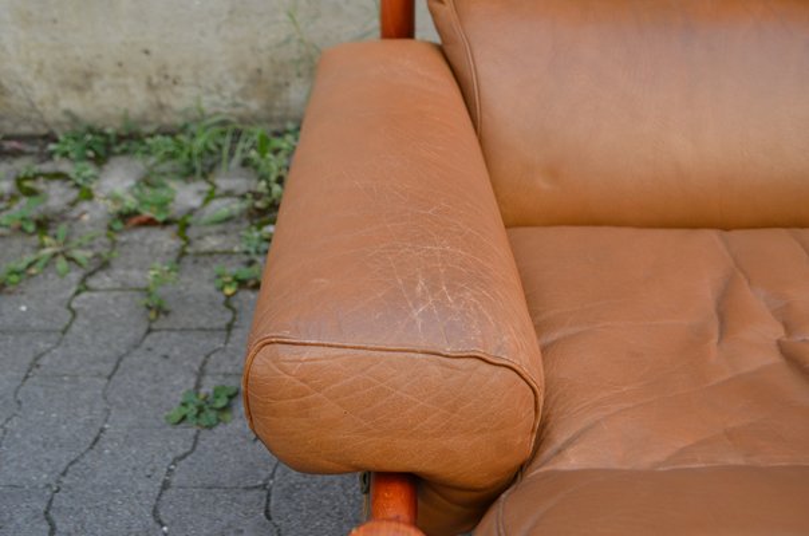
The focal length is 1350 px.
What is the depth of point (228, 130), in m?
2.448
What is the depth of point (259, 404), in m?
1.223
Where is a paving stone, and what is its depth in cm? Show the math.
Location: (129, 457)
Edge pixels: (63, 480), (194, 433)
Span in pixels = sqrt((194 - 63)^2 + (480 - 433)^2) = 139 px
Real span ≈ 18.5 cm
Depth = focal length * real span / span in pixels = 1350 * 18.5 / 139 = 179.7 cm
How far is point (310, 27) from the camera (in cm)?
238.8
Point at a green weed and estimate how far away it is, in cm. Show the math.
Location: (204, 408)
Edge pixels: (165, 418), (237, 393)
Span in pixels = sqrt((237 - 165)^2 + (418 - 393)^2) = 76 px
Real span ≈ 10.6 cm
Depth = focal length * real span / span in pixels = 1350 * 10.6 / 76 = 188.3 cm
